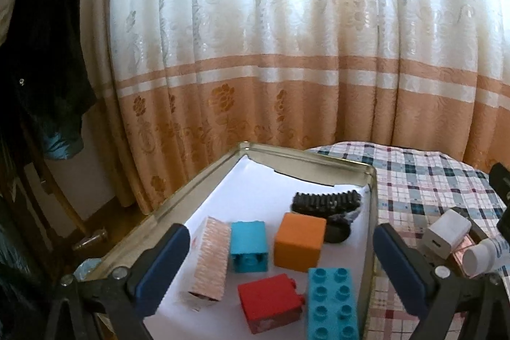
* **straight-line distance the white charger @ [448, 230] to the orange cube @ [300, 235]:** 0.160 meters
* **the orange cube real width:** 0.039 meters
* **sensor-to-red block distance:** 0.127 meters
